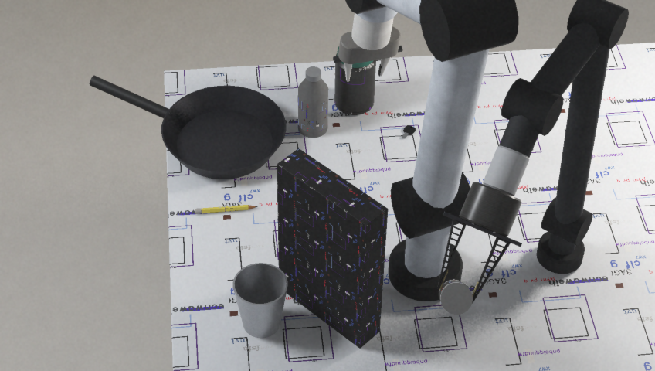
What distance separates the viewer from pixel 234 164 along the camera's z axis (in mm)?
2574

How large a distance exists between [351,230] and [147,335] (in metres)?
1.35

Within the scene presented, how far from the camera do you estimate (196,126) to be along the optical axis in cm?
264.5

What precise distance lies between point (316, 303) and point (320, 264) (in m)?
0.11

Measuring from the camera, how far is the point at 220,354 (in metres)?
2.27

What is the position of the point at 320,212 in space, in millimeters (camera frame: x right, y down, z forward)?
(-12, 42, 2130)

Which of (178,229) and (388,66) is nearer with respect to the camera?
(178,229)

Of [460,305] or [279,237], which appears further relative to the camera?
[279,237]

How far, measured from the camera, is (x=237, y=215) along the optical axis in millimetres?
2488

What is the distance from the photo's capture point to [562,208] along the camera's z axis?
2.30 m

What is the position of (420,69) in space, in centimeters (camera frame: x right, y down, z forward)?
(19.2, -24.0, 277.9)

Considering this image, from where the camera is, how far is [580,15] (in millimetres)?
1960

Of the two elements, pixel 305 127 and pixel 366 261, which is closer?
pixel 366 261

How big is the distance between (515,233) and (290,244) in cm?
45.9

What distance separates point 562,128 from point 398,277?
1.769 feet

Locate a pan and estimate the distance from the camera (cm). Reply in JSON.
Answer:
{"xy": [215, 127], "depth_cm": 264.3}

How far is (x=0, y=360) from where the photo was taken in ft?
10.69

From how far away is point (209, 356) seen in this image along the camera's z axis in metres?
2.26

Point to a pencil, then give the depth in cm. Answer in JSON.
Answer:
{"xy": [224, 209], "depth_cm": 248.6}
